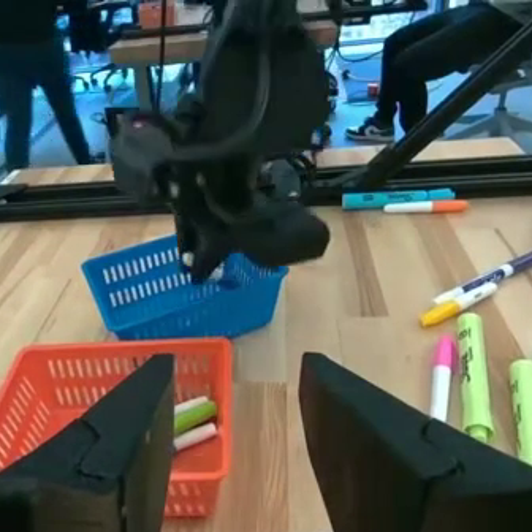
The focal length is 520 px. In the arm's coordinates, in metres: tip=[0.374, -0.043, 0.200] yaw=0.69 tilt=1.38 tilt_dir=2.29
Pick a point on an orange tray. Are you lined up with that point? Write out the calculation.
Orange tray: pixel (65, 374)
Where the gripper would land if lowered straight down: below the image
Offset right in the image ≈ -0.131 m
Offset up in the image ≈ 0.207 m
Image right, in the arm's axes = (cos(yaw), sin(yaw)) = (cos(0.69), sin(0.69)) = (0.771, 0.637)
Image up, in the arm's axes = (-sin(yaw), cos(yaw)) = (-0.637, 0.771)
Move = offset right × image right + offset up × image up = -0.131 × (0.771, 0.637) + 0.207 × (-0.637, 0.771) = (-0.233, 0.076) m
Target = tip + move = (0.374, -0.043) + (-0.233, 0.076) = (0.141, 0.033) m
Distance to move = √((-0.233)² + 0.076²) = 0.245 m
Lined up (within 0.02 m)? 0.245 ≥ 0.02, so no
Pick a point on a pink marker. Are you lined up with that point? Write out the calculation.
Pink marker: pixel (445, 361)
Where the gripper would land if lowered straight down: below the image
Offset right in the image ≈ 0.145 m
Offset up in the image ≈ 0.208 m
Image right, in the arm's axes = (cos(yaw), sin(yaw)) = (cos(0.69), sin(0.69)) = (0.771, 0.637)
Image up, in the arm's axes = (-sin(yaw), cos(yaw)) = (-0.637, 0.771)
Move = offset right × image right + offset up × image up = 0.145 × (0.771, 0.637) + 0.208 × (-0.637, 0.771) = (-0.021, 0.253) m
Target = tip + move = (0.374, -0.043) + (-0.021, 0.253) = (0.353, 0.210) m
Distance to move = √((-0.021)² + 0.253²) = 0.254 m
Lined up (within 0.02 m)? 0.254 ≥ 0.02, so no
